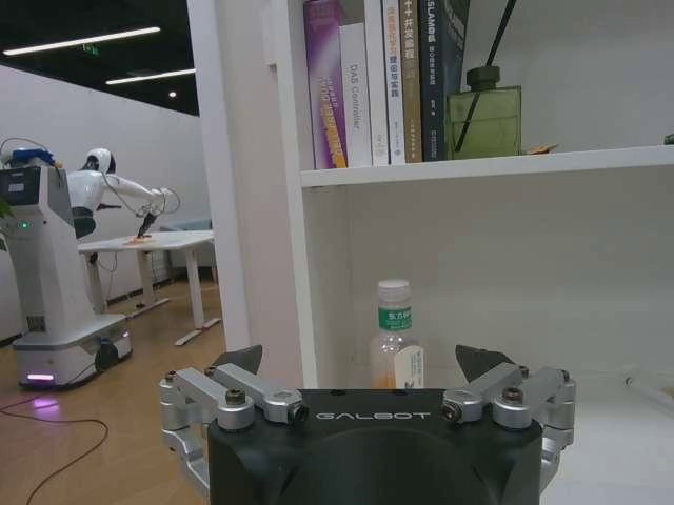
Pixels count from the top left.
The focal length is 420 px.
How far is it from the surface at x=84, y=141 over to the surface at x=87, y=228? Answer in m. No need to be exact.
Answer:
Just about 1.9 meters.
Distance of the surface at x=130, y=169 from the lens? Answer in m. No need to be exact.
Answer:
Somewhere near 4.5 meters.
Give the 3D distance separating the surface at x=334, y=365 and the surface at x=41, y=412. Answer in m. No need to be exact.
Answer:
I'd say 2.3 meters.
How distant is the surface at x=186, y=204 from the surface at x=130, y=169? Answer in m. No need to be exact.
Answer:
Just about 0.9 meters.
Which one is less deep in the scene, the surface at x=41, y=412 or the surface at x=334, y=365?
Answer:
The nearer one is the surface at x=334, y=365.
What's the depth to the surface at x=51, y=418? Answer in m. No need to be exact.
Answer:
Roughly 2.1 meters.
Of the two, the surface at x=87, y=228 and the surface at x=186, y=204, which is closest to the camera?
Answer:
It looks like the surface at x=87, y=228 is nearer.
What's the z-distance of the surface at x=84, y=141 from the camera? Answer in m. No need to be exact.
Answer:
Its depth is about 4.0 meters.
